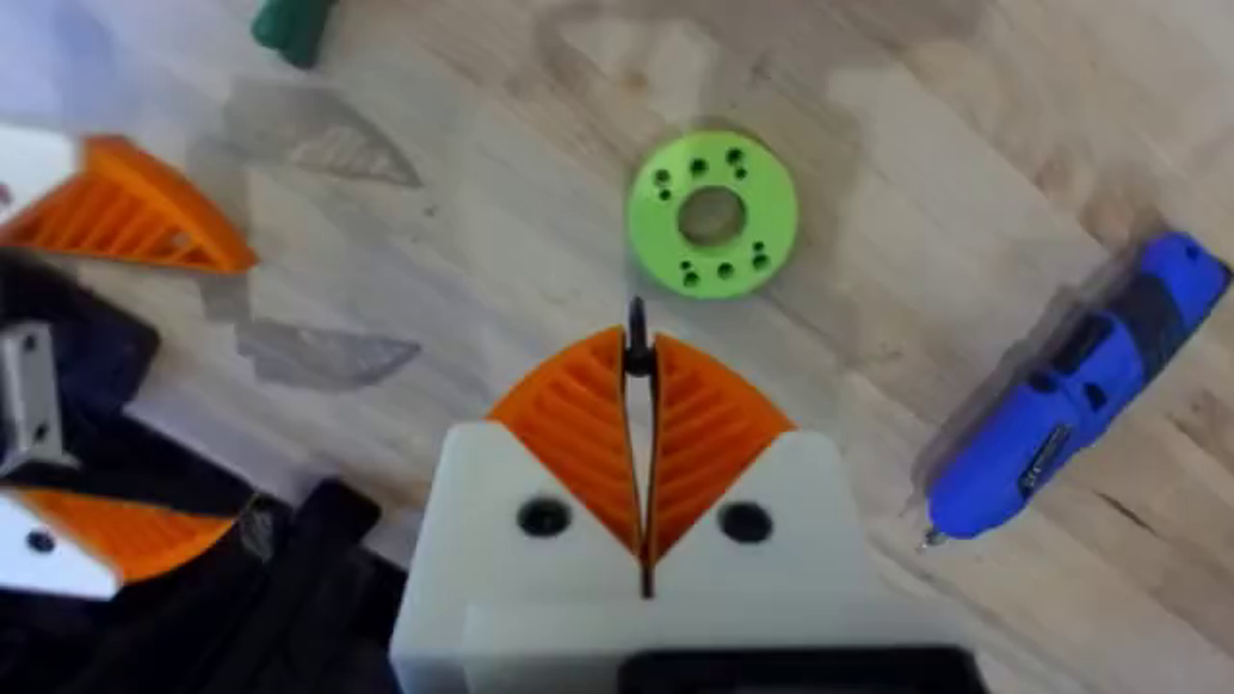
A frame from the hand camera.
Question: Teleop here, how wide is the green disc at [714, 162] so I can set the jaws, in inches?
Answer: Approx. 3.5 inches.

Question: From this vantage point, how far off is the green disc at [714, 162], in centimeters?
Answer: Approx. 35.7 centimeters.

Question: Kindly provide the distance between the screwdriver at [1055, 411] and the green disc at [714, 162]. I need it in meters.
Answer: Approx. 0.232 meters.

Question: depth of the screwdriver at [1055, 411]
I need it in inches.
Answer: Approx. 15.2 inches.

